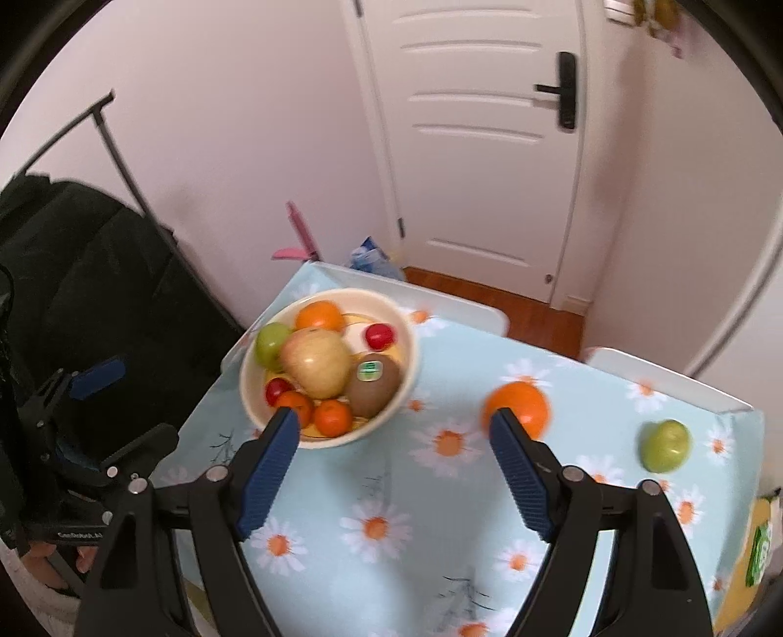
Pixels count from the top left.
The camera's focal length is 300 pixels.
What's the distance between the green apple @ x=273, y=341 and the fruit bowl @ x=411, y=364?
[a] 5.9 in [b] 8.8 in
[a] 5.9 in
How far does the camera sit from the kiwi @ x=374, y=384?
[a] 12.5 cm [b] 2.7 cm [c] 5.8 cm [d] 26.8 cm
[d] 26.8 cm
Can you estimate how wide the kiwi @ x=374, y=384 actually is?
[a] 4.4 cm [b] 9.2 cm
[a] 4.4 cm
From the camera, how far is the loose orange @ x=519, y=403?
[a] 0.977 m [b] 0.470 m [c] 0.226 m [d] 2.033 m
[c] 0.226 m
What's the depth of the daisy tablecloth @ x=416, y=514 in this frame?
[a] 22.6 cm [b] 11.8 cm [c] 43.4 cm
[a] 22.6 cm
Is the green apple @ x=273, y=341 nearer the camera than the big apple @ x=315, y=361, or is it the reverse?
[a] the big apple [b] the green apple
[a] the big apple
